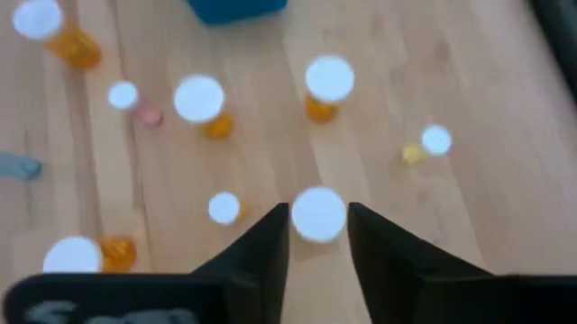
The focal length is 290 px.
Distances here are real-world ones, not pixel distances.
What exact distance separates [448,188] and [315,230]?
0.17 m

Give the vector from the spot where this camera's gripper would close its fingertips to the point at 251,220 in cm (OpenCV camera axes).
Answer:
(-5.0, 4.0, 19.2)

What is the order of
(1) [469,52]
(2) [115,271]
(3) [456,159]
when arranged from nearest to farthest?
(2) [115,271]
(3) [456,159]
(1) [469,52]

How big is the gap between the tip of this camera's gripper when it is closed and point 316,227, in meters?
0.13

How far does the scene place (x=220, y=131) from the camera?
30.7 cm

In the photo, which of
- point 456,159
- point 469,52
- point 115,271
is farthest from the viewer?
point 469,52

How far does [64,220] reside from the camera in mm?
300

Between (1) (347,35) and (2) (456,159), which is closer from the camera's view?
(2) (456,159)

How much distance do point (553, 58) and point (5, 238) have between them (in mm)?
629

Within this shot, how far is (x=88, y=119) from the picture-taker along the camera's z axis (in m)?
0.32

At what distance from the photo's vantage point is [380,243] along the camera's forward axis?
0.246ft

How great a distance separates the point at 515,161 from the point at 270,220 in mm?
336

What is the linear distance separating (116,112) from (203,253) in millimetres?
185

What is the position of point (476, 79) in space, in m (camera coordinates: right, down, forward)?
(0.213, -0.096, 0.331)

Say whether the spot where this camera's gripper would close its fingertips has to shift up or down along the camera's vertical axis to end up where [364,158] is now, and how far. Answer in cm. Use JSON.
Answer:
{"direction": "up", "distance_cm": 2.4}

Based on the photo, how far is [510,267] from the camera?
29.1 centimetres

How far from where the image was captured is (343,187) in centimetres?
30.8

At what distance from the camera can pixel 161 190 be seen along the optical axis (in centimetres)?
30.7

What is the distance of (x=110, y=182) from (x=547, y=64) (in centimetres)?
50.7

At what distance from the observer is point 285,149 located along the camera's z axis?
0.32m

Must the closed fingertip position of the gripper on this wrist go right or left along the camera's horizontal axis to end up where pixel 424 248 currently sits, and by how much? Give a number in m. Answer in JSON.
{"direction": "right", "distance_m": 0.021}

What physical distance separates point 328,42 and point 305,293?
27.8 cm

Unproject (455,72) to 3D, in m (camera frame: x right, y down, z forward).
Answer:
(0.190, -0.105, 0.333)

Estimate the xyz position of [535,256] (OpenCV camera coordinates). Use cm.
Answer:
(24.8, 9.4, 29.2)

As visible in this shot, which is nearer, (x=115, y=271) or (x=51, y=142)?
(x=115, y=271)

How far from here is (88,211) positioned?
11.90 inches
